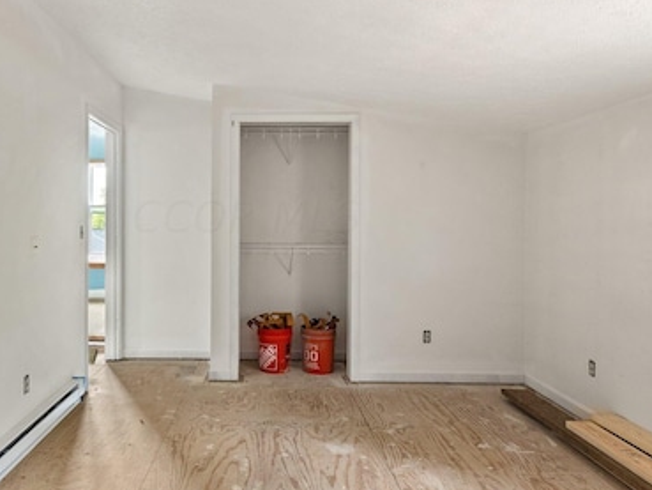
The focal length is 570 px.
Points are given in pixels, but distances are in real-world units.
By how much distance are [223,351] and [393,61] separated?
8.27 feet

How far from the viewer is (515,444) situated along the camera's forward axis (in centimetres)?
344

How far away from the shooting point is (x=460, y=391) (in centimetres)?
447

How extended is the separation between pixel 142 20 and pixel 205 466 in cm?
235

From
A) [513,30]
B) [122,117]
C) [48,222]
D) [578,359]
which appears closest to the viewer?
[513,30]

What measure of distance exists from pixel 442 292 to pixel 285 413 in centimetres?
166

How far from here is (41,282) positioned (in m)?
3.15

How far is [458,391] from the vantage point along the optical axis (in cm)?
447

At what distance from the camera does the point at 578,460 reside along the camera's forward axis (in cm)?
326

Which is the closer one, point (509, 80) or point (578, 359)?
point (509, 80)

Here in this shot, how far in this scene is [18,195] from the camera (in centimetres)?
279

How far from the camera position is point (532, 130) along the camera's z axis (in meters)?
4.60

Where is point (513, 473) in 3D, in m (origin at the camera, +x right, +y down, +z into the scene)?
(0.90, 1.12, 3.06)

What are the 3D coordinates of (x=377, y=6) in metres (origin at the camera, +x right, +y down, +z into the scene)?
(0.21, -1.01, 2.42)

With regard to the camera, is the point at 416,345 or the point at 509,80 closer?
the point at 509,80

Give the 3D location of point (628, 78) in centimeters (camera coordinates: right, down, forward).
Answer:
(147, -83, 302)

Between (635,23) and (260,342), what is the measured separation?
3.43m

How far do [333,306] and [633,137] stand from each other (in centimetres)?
276

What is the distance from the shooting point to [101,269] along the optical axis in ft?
25.2

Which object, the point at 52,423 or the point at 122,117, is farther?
the point at 122,117

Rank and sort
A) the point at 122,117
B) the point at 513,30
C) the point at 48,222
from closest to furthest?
1. the point at 513,30
2. the point at 48,222
3. the point at 122,117

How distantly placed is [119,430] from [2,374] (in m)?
0.88

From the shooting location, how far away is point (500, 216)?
4741mm
